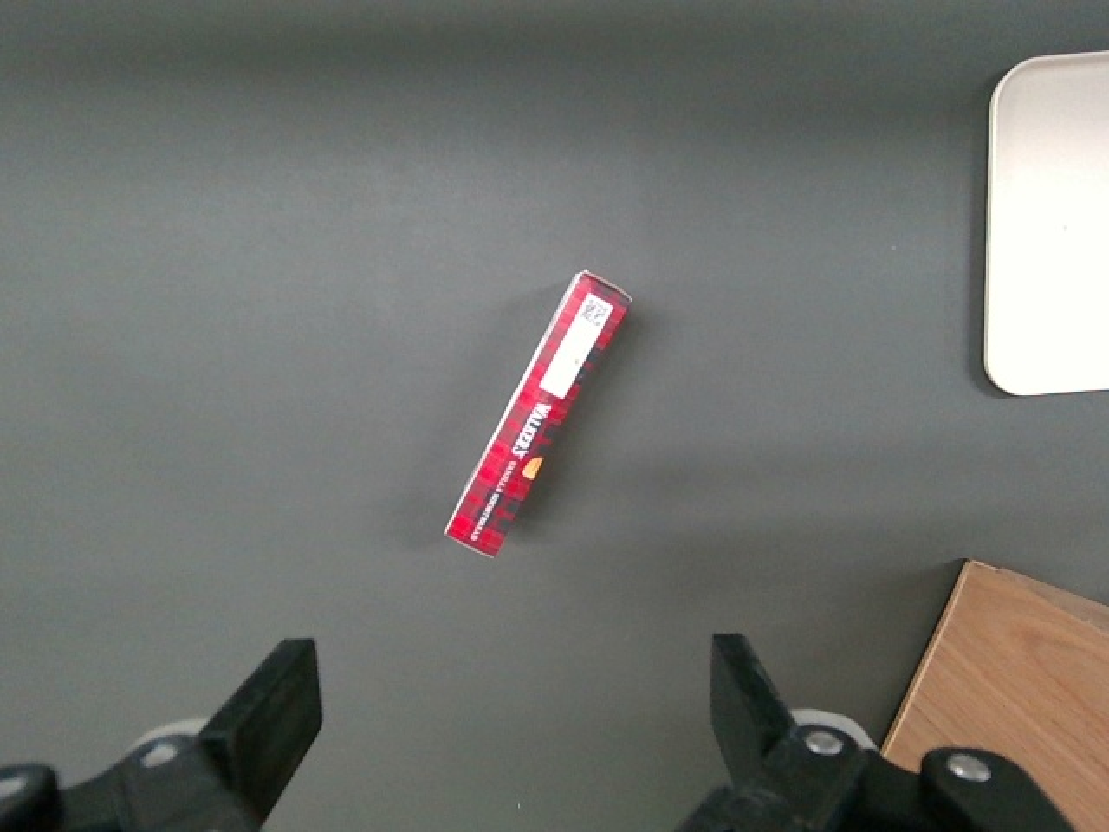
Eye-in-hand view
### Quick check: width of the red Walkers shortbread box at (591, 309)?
About 4.1 cm.

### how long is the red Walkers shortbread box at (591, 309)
About 22.8 cm.

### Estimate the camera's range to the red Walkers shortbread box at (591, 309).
About 45.7 cm.

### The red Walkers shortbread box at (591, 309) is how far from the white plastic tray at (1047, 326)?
About 38.9 cm.

